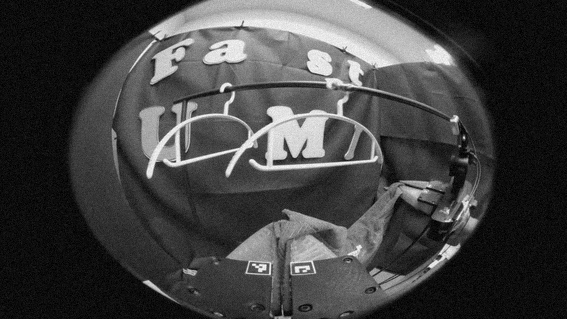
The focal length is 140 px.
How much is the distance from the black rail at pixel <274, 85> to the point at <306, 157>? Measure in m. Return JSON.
{"value_m": 0.537}
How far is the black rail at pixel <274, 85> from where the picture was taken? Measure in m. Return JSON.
{"value_m": 0.237}
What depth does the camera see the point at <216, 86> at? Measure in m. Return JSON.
{"value_m": 0.479}
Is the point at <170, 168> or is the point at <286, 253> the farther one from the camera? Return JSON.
{"value": "point at <170, 168>"}
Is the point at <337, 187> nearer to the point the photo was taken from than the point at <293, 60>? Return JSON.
{"value": false}
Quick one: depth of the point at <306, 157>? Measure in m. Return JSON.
{"value_m": 0.738}
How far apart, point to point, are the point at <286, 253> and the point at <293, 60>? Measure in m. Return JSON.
{"value_m": 0.840}
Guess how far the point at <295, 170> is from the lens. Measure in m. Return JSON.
{"value_m": 0.711}
